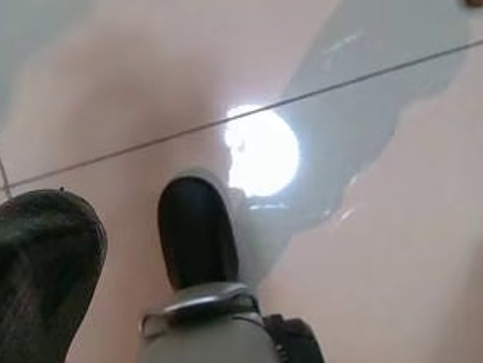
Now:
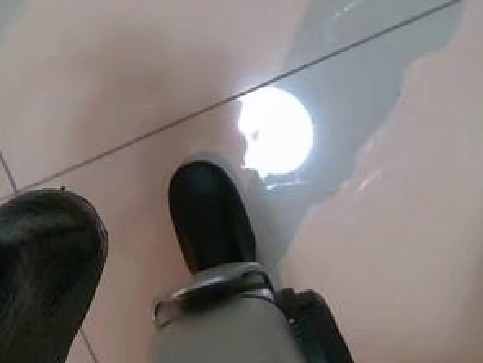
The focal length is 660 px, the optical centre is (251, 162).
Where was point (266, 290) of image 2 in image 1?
[255, 313]
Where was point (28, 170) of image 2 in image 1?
[21, 167]
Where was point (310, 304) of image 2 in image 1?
[298, 333]
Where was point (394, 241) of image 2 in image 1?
[373, 276]
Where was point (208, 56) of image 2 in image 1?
[211, 74]
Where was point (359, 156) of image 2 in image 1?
[349, 189]
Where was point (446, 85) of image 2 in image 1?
[440, 130]
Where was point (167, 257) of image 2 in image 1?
[148, 268]
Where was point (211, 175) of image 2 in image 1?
[203, 192]
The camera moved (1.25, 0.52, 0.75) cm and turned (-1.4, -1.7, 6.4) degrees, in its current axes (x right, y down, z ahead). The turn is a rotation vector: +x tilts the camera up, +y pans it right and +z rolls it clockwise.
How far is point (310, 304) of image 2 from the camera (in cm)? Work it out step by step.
In image 1: (298, 333)
Lens distortion: small
With the camera's turn undone = (298, 333) rotated by (1.4, 1.7, -6.4) degrees = (335, 309)
Disparity in x = 335 - 310 = 25 px
Pixels from centre = 335 - 251 = 84 px
Depth = (focal length · move right - pixels from centre · move ahead) / disparity = (660 · 1.25 - 84 · 0.75) / 25 = (825 - 63) / 25 = 762 / 25 = 30.5 cm
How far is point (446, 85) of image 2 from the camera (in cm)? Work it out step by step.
In image 1: (440, 130)
Lens distortion: small
With the camera's turn undone = (440, 130) rotated by (1.4, 1.7, -6.4) degrees = (456, 91)
Disparity in x = 456 - 446 = 10 px
Pixels from centre = 456 - 251 = 205 px
Depth = (focal length · move right - pixels from centre · move ahead) / disparity = (660 · 1.25 - 205 · 0.75) / 10 = (825 - 153.75) / 10 = 671.25 / 10 = 67.1 cm
